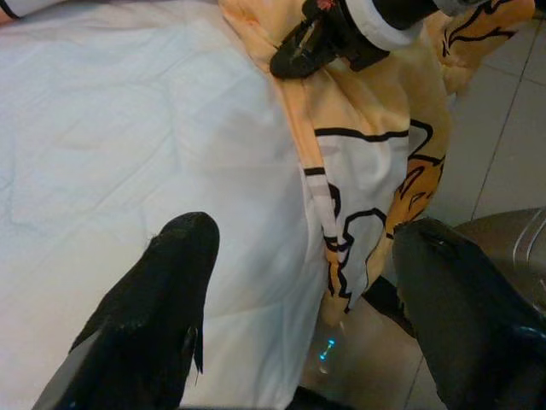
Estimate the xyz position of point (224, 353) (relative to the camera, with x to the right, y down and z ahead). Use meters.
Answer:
(-0.035, 0.100, 0.239)

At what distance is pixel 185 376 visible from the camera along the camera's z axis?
75 millimetres

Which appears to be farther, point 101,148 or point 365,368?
point 365,368

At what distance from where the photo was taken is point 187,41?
299 mm

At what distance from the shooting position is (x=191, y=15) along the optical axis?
0.306 meters

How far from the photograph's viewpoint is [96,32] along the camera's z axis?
307 millimetres

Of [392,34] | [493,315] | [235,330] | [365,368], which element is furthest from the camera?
[365,368]

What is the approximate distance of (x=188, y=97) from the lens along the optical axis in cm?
28.1

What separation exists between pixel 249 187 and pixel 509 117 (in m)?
1.032

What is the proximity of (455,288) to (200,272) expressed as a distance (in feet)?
0.184

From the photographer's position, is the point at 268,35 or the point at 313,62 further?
the point at 268,35

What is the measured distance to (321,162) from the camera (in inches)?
11.18

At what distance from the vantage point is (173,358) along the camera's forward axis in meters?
0.068

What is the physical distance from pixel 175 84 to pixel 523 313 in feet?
0.930

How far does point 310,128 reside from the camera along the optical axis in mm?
281

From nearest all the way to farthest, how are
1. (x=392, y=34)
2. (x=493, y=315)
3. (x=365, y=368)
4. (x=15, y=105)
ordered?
(x=493, y=315)
(x=392, y=34)
(x=15, y=105)
(x=365, y=368)

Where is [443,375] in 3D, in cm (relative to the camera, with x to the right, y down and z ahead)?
(3.6, 3.6, 7.5)

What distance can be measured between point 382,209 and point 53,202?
28.2 cm

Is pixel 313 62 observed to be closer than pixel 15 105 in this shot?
Yes

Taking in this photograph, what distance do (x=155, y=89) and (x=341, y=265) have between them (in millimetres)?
217

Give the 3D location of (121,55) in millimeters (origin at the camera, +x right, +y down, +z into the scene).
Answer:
(-132, -130, 297)

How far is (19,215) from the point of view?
0.248 m

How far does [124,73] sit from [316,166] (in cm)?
17.7
